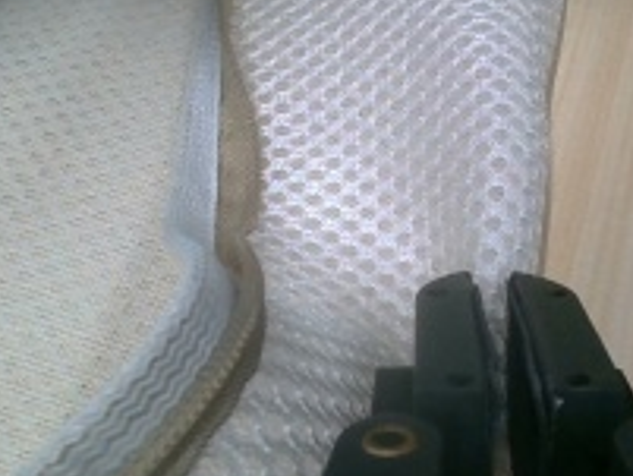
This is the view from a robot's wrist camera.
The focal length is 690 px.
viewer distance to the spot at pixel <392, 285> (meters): 0.10
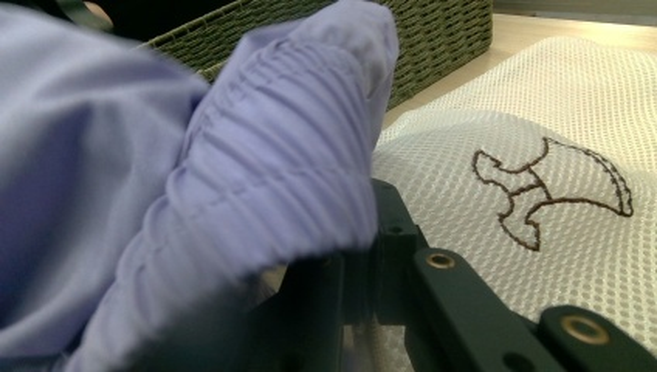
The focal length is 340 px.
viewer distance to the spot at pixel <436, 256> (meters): 0.07
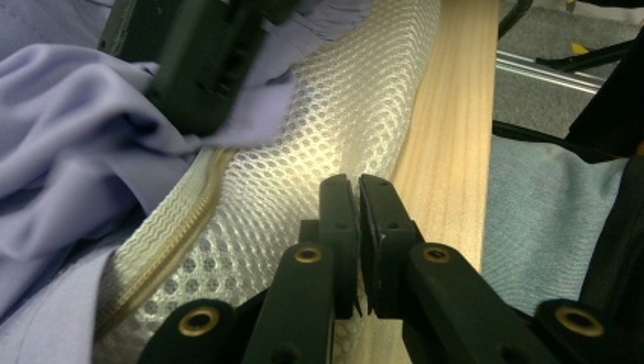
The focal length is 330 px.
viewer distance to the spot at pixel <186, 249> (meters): 0.09
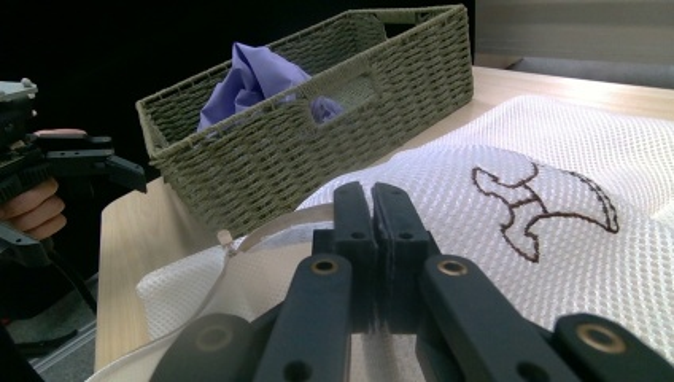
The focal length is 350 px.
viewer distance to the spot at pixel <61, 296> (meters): 1.14
